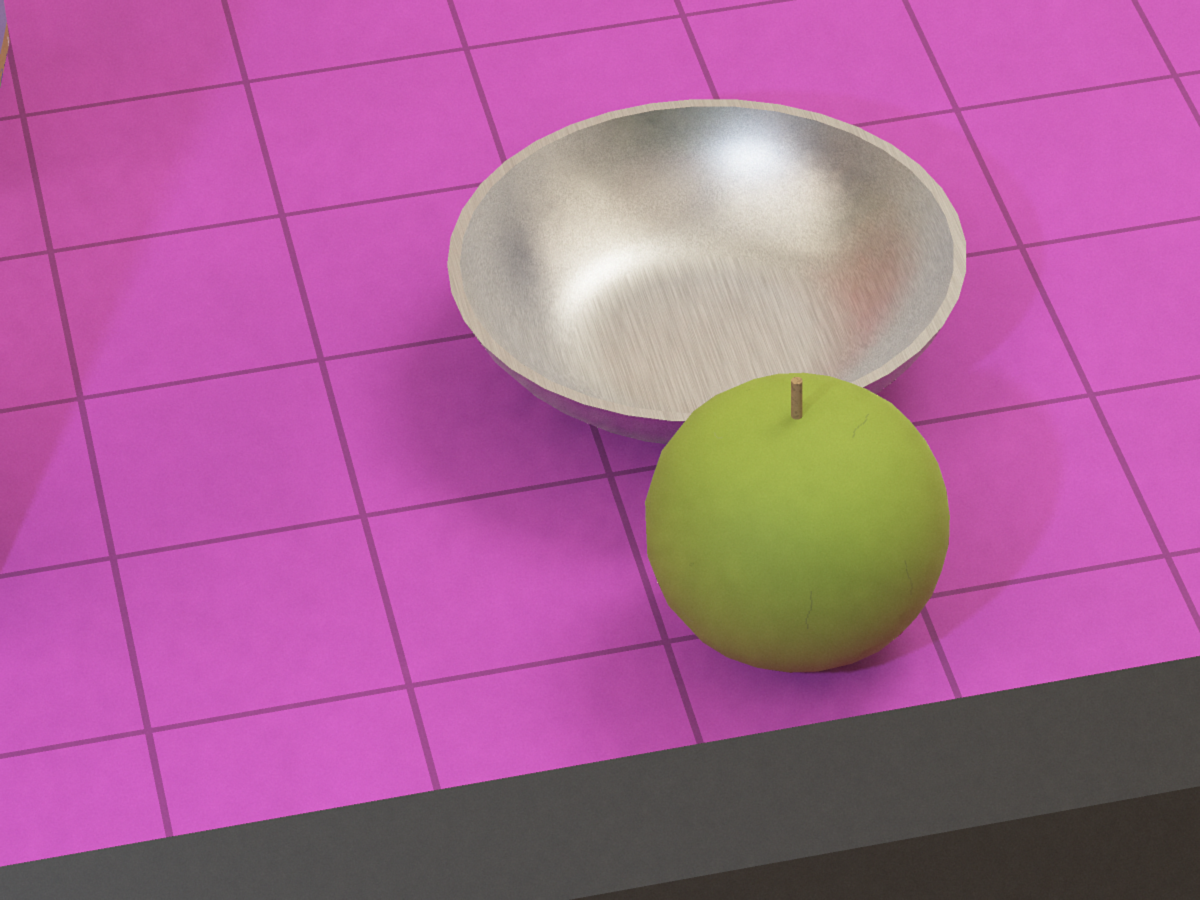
From where the picture was taken, point (512, 365) is about 105.1 centimetres away.
From the lens, the bowl at pixel (702, 259) is about 112.3 centimetres away.
From the viewpoint of this photo, point (844, 541) is 97.3 centimetres away.
Point (757, 416) lies at roughly 98.7 centimetres from the camera.
In this image, the depth of point (600, 826) is roughly 49.5 centimetres.
The camera sees point (415, 623) at a depth of 103.1 centimetres.
In camera coordinates, point (345, 279) has a depth of 112.7 centimetres.
